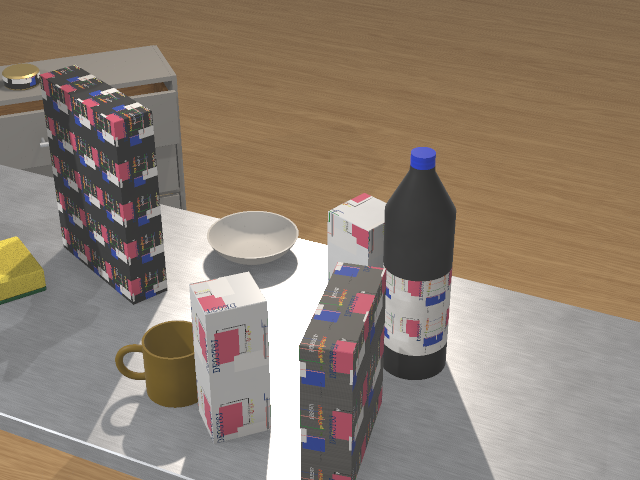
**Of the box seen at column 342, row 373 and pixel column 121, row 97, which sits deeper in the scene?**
Probably pixel column 121, row 97.

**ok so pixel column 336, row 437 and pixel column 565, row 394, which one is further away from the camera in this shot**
It would be pixel column 565, row 394.

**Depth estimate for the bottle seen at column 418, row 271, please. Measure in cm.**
The camera is 138 cm from the bottle seen at column 418, row 271.

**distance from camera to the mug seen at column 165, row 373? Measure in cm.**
Its depth is about 140 cm.

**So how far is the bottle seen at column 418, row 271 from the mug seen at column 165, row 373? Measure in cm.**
Around 34 cm, point to point.

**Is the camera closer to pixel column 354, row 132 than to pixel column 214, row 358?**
No.

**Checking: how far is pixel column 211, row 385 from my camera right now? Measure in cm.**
It's roughly 132 cm from the lens.

